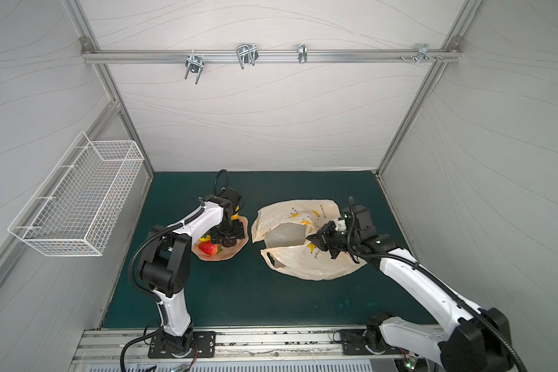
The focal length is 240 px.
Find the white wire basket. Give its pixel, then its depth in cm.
(77, 209), 70.0 cm
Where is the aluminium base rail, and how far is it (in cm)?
(95, 347), 75.8 cm
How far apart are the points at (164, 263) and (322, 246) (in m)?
0.455
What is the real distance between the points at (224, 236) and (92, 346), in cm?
53.0
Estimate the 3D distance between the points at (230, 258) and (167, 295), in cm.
37.2
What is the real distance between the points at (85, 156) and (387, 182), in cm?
131.4
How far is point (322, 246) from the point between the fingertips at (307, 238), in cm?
8.2
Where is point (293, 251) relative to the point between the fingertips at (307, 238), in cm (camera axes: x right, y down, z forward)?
-5.7, 3.1, -5.8
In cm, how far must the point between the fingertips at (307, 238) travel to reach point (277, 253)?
12.6
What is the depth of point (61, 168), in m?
0.693
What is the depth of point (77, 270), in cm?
74.0
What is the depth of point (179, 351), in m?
0.677
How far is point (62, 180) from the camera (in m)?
0.664
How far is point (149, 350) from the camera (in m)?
0.738
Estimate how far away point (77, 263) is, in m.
0.748
